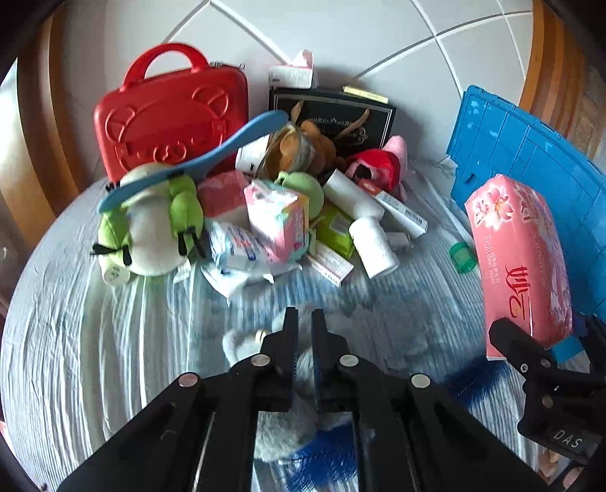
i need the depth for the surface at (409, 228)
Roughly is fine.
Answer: 35 cm
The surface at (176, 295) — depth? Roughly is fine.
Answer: 26 cm
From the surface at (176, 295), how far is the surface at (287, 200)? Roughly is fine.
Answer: 18 cm
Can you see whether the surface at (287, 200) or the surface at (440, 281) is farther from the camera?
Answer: the surface at (440, 281)
